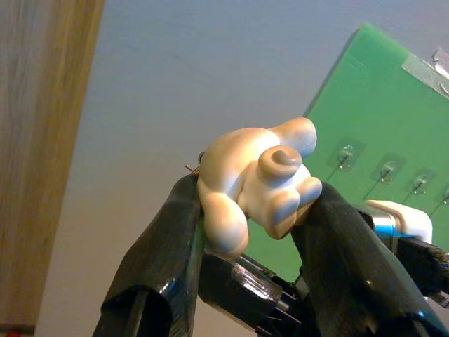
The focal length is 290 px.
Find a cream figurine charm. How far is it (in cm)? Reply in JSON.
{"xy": [256, 180], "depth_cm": 8.0}
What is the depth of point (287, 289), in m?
0.165
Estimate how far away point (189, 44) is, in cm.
34.7
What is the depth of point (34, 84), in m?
0.470
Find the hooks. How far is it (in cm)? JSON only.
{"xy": [385, 171], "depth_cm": 46.6}
